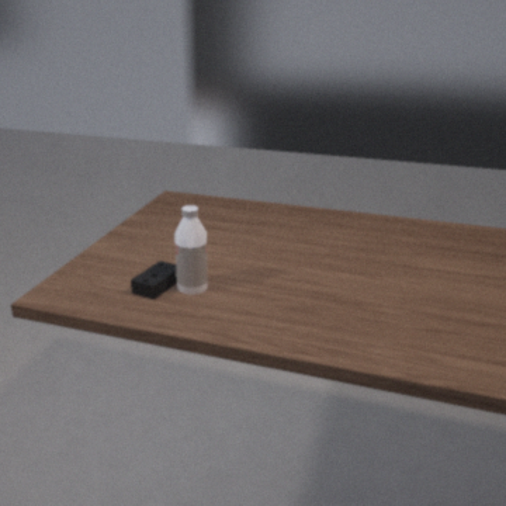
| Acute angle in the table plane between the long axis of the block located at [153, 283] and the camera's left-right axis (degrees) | 63 deg |
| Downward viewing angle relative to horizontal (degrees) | 25 deg |
